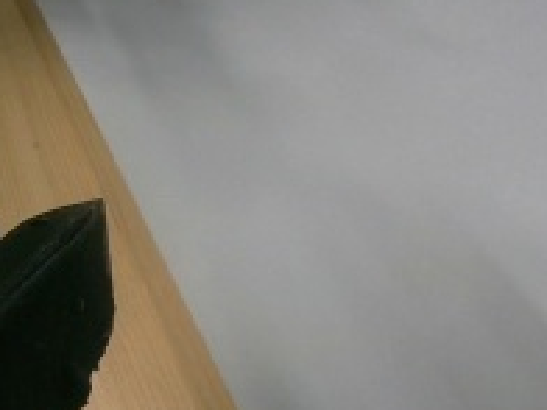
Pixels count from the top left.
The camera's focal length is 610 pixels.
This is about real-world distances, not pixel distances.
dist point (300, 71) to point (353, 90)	3 cm
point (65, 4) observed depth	34 cm
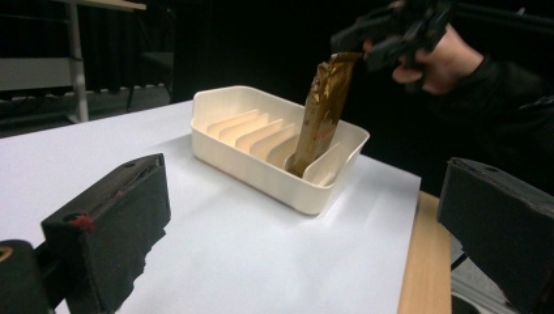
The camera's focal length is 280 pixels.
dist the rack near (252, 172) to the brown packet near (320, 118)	11 cm
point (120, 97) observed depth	225 cm
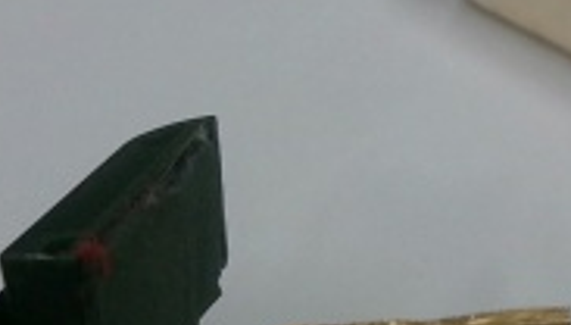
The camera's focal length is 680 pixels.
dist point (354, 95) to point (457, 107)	5 cm
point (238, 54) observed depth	33 cm
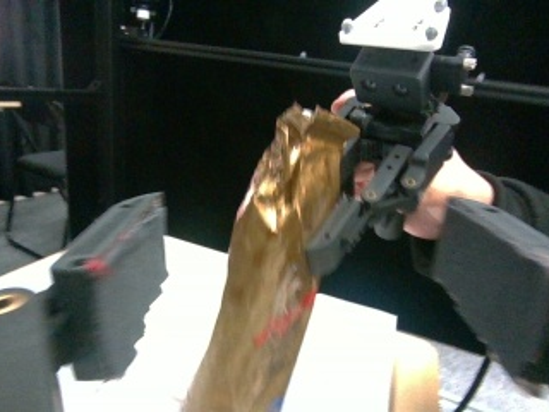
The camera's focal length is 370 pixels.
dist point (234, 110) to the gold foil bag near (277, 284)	118 cm
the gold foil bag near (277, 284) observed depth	17 cm
